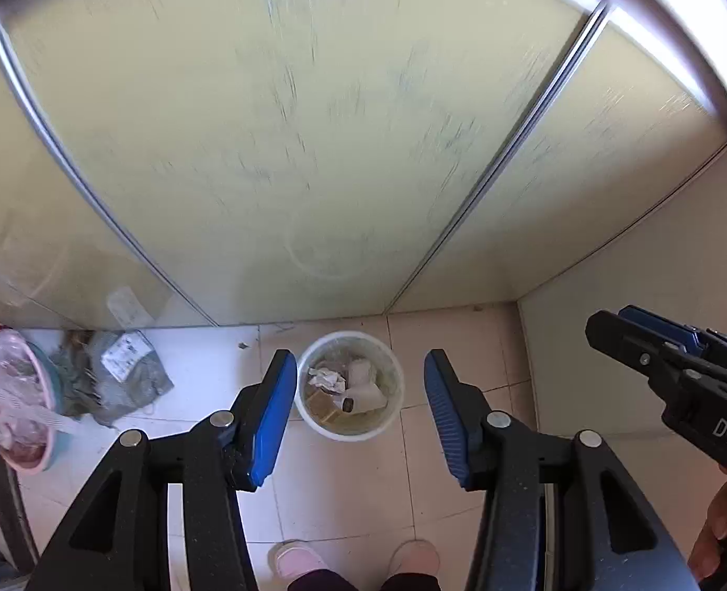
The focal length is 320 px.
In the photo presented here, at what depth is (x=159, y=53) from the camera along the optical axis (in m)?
0.096

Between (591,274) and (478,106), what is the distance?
0.454 metres

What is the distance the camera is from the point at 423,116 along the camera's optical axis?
0.564 ft

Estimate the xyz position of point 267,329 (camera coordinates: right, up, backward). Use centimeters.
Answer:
(-19.7, -7.1, -63.9)

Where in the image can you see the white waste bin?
(350, 385)

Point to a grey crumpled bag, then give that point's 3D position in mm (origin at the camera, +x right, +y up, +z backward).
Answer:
(120,375), at (-501, -173, -513)

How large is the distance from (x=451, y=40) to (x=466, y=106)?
0.167 feet

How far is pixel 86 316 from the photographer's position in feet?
1.449

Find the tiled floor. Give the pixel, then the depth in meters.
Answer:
[350,490], 0.569 meters

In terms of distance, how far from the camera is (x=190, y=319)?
0.540 meters

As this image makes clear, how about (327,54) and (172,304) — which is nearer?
(327,54)

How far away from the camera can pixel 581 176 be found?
0.238 meters

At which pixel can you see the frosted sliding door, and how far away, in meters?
(308, 123), 0.167 meters

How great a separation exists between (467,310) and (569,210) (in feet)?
1.319

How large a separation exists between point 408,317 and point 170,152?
1.829 ft

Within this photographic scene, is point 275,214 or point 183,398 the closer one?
point 275,214

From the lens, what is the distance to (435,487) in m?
0.589

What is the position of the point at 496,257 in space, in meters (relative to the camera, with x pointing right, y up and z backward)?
(0.185, 0.051, -0.419)

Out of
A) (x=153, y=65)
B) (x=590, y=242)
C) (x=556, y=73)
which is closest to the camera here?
(x=153, y=65)

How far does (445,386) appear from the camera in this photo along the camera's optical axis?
0.091 metres

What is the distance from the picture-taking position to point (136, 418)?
1.767 feet
